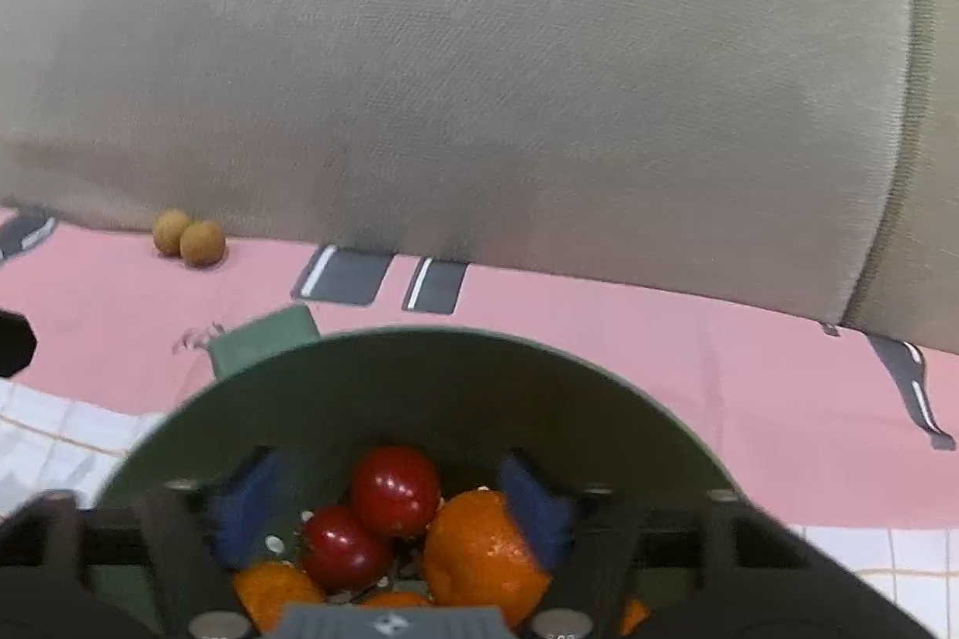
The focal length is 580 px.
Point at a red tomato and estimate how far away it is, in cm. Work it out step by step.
Pixel: (394, 490)
Endpoints: (351, 491), (439, 491)
Apparent size = 439 - 351 = 88 px
True size ≈ 2.8 cm
Depth = focal length · true size / apparent size = 580 · 2.8 / 88 = 18.5 cm
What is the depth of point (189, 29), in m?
0.276
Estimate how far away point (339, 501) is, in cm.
19.8
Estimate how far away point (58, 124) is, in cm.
33.2
